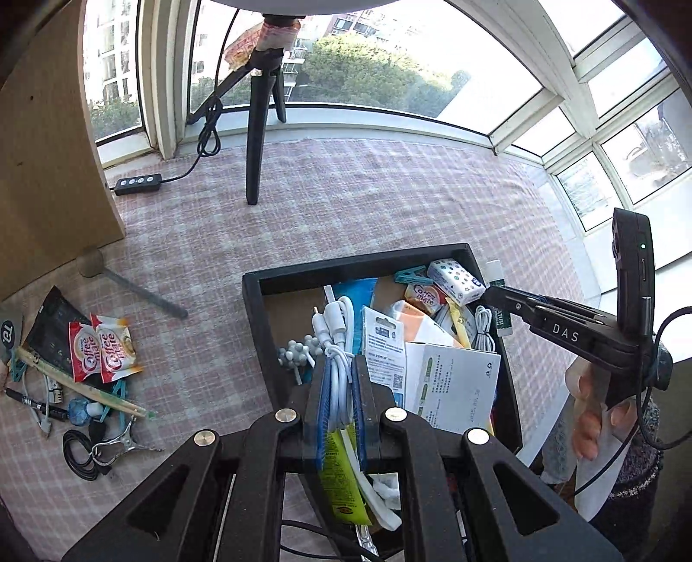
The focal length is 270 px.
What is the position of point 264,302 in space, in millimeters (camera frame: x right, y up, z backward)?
(-78, -11, -254)

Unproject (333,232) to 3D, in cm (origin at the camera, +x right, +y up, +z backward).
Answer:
(-1.4, 7.1, -31.6)

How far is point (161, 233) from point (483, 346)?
400mm

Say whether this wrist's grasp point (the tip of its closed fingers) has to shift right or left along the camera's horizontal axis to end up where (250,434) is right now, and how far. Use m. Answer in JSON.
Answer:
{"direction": "left", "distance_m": 0.028}

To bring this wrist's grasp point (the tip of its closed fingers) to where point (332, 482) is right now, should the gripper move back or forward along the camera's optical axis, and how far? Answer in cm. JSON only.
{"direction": "forward", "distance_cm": 4.9}

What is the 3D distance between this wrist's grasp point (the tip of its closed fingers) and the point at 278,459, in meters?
0.071

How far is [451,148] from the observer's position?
0.537 m

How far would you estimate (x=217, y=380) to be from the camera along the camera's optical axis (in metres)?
0.214

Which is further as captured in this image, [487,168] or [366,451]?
[487,168]

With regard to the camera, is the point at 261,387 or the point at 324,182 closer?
the point at 261,387

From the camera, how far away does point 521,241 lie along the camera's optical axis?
0.543 meters

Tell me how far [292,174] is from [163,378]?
0.282 metres

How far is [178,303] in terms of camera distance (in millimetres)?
219

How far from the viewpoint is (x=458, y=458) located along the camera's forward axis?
2.40 inches

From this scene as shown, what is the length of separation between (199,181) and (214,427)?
0.879ft

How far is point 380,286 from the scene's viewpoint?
1.042 feet

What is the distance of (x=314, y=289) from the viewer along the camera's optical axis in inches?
11.02

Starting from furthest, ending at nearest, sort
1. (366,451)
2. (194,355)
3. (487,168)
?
(487,168)
(194,355)
(366,451)

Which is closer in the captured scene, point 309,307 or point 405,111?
point 309,307

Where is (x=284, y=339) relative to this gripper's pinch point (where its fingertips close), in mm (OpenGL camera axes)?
(-58, -12, -121)

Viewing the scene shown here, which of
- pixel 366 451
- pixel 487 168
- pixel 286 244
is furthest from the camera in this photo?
pixel 487 168

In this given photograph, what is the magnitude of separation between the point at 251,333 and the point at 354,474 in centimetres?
15.9

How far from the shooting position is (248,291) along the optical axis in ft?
0.687

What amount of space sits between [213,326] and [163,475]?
198 millimetres

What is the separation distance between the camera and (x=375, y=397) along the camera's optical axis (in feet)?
0.295

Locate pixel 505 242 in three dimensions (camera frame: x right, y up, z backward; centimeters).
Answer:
(35.3, 10.6, -49.9)

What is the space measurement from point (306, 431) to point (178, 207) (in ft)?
0.911
